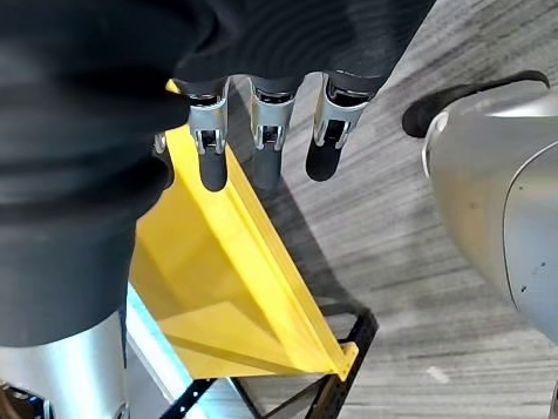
Query: Pixel (421, 61) farther than pixel (145, 146) by? Tell me briefly.
Result: 501 mm farther.
Query: Pixel (473, 366) farther than pixel (317, 161) by? Tell me briefly.
Result: 530 mm farther.
Query: Pixel (421, 79) farther than pixel (89, 148) by? Tell me briefly.
Result: 520 mm farther.
Query: I'd like to know the distance between pixel (145, 146) and pixel (421, 79). Tell me briefly.
Result: Close to 583 mm.
Query: Give me the direct distance from pixel (473, 366) to pixel (421, 61). Tell me briefly.
Result: roughly 543 mm
